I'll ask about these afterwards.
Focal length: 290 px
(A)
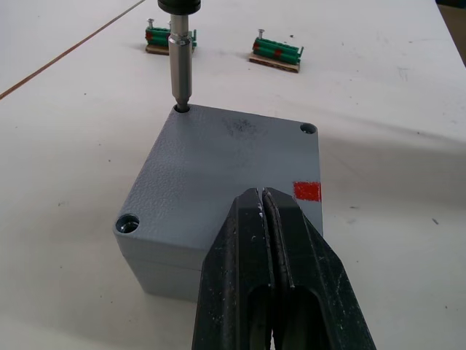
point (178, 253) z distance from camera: 10 cm
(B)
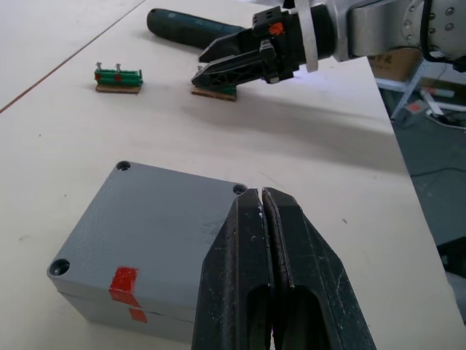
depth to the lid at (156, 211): 14 cm
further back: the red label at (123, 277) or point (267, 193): The red label at (123, 277)
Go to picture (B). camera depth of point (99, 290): 12 cm
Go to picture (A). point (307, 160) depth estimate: 12 cm
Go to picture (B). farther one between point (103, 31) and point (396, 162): Point (103, 31)
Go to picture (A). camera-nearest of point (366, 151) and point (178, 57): Point (178, 57)
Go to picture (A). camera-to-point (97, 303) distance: 13 cm
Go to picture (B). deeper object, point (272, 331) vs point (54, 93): Point (54, 93)
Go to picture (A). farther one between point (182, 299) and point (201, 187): Point (182, 299)
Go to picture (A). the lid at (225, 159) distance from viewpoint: 12 cm
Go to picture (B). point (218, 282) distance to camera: 6 cm
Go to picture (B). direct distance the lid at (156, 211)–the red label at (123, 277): 3 cm
